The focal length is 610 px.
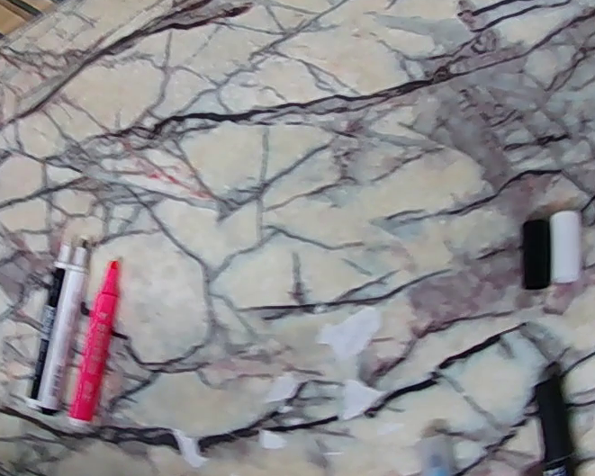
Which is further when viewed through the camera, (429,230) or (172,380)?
(172,380)

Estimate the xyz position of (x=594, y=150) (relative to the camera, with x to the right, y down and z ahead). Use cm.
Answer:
(15.5, -3.7, 27.6)

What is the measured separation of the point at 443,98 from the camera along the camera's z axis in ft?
1.09

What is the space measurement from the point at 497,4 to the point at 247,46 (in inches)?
7.32

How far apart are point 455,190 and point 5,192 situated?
42.5 centimetres

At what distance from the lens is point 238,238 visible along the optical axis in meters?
0.38

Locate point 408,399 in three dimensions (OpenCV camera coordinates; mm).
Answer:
(59, 81, 295)

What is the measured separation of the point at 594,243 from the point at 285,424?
187mm

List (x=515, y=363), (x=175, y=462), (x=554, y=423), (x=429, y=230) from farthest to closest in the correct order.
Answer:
(x=175, y=462) → (x=429, y=230) → (x=515, y=363) → (x=554, y=423)

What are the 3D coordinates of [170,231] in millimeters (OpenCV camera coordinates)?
(-87, -4, 410)

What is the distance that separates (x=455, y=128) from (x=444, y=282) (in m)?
0.08

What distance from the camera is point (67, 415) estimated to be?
16.09 inches

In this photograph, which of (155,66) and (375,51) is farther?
(155,66)

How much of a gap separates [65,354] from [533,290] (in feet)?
1.05

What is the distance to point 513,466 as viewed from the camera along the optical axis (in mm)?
257

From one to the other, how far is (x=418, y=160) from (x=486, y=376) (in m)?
0.12

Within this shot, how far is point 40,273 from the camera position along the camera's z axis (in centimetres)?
47.1

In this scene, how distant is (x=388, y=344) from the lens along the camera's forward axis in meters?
0.31

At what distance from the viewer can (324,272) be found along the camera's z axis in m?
0.34

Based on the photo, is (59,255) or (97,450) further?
(59,255)

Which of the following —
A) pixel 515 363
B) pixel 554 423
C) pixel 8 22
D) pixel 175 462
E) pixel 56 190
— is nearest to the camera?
pixel 554 423

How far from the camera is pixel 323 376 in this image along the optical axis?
0.32 metres

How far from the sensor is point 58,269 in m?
0.44
